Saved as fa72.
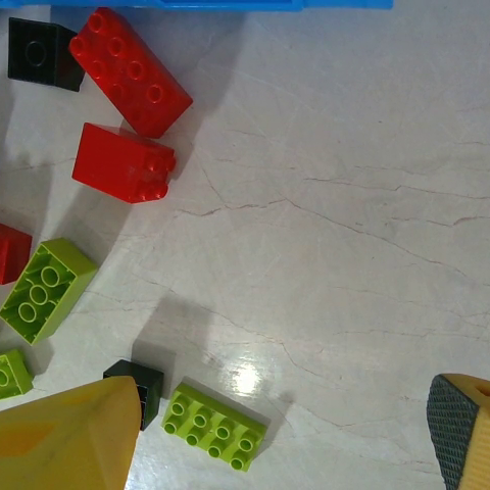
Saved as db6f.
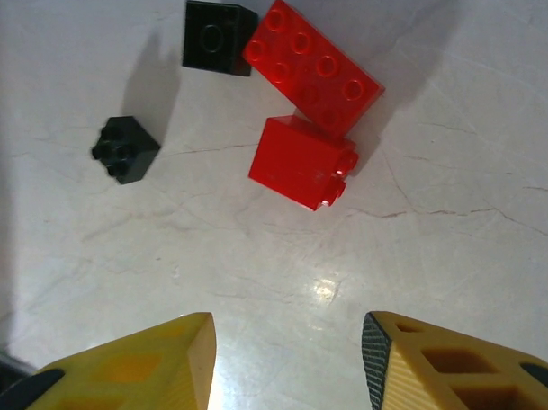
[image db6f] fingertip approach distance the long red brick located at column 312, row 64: 10.3 cm
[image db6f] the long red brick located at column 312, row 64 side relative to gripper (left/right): right
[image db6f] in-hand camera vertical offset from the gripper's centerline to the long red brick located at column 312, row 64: up: 5.6 cm
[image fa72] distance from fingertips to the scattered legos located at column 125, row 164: 16.2 cm
